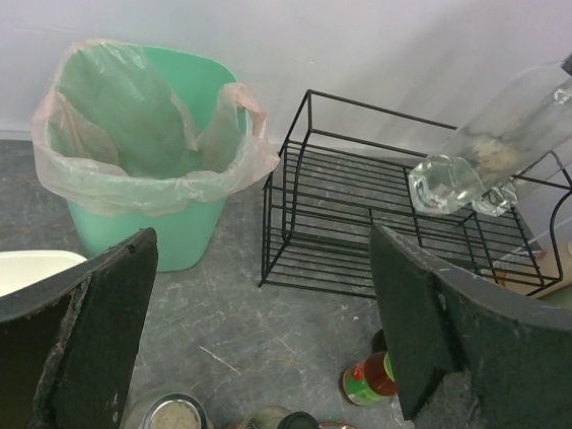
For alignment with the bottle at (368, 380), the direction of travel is right.
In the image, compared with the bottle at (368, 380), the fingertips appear higher.
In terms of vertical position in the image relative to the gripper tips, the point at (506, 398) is further down.
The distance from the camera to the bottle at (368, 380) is 510 millimetres.
